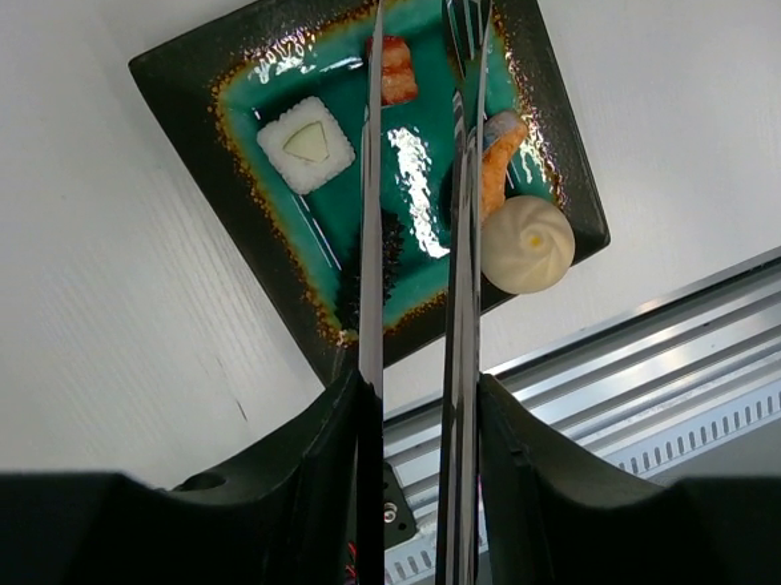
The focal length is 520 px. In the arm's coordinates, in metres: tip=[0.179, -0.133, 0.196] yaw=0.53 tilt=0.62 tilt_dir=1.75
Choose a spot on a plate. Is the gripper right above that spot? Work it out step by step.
Plate: at (214, 84)
Going straight down, the gripper lands at: (355, 261)
Error right in the image: about -0.069 m
Error up in the image: about 0.095 m
Image right, in the arm's axes = (cos(yaw), sin(yaw)) = (cos(0.53), sin(0.53)) = (0.863, 0.506)
Image up, in the arm's axes = (-sin(yaw), cos(yaw)) = (-0.506, 0.863)
Move = error right * image right + error up * image up = -0.069 * (0.863, 0.506) + 0.095 * (-0.506, 0.863) = (-0.108, 0.047) m
New position = tip + move = (0.179, -0.133) + (-0.108, 0.047) = (0.071, -0.086) m
Distance to move = sqrt((-0.108)^2 + 0.047^2) = 0.118 m
Lined up (within 0.02 m)? 0.118 >= 0.02, so no
